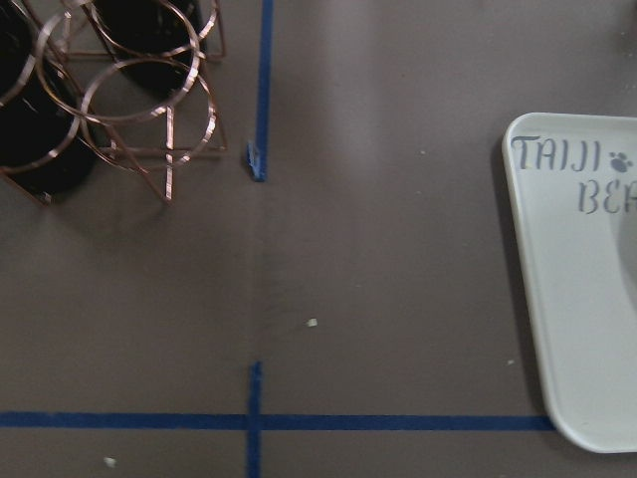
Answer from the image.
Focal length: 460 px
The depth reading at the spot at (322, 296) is thirty-four centimetres.
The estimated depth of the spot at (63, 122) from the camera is thirty-one centimetres.
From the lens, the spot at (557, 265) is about thirty-seven centimetres away.
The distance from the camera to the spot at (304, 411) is thirty-two centimetres.
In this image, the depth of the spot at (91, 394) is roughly thirty-one centimetres.
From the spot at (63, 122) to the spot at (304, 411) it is twenty-six centimetres.
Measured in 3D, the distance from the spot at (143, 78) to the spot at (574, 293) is thirty-eight centimetres.
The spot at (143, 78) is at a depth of thirty-seven centimetres.
